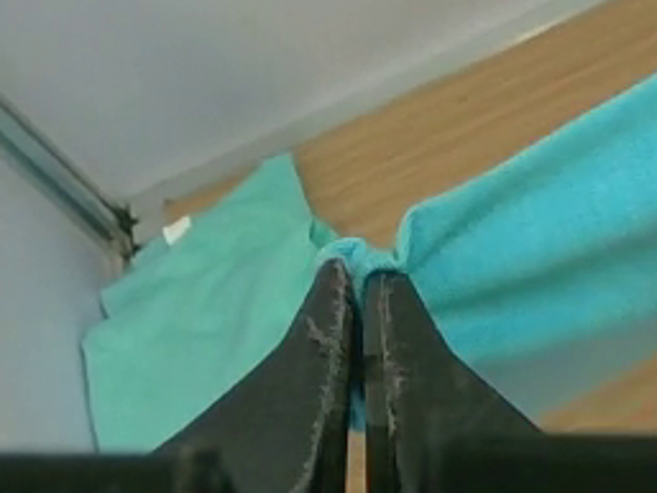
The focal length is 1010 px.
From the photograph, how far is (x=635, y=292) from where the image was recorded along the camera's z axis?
0.567 feet

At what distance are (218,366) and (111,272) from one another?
0.692ft

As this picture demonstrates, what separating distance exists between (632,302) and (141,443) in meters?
0.614

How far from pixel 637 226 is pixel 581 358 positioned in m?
0.031

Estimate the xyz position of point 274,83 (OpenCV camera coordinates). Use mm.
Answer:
(-45, -139, 843)

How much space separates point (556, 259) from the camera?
0.163 metres

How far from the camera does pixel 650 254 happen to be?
169mm

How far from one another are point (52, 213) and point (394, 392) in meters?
0.792

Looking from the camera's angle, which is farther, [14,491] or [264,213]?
[264,213]

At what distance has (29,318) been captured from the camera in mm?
749

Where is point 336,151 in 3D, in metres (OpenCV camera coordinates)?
(0.007, -0.079, 0.831)

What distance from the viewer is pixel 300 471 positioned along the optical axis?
0.077m

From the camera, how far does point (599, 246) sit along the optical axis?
163mm

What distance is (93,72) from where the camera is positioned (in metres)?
0.795

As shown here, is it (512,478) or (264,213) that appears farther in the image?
(264,213)

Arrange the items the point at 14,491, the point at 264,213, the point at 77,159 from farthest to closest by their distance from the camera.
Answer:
the point at 77,159, the point at 264,213, the point at 14,491

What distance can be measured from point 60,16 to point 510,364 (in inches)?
25.27

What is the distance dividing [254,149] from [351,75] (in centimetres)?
10.8

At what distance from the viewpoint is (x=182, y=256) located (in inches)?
32.23

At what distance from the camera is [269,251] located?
754 mm

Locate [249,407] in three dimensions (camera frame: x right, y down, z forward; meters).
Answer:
(-0.007, 0.014, 0.093)

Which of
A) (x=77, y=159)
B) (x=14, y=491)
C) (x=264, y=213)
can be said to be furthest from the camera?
(x=77, y=159)

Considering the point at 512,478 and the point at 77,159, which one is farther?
the point at 77,159
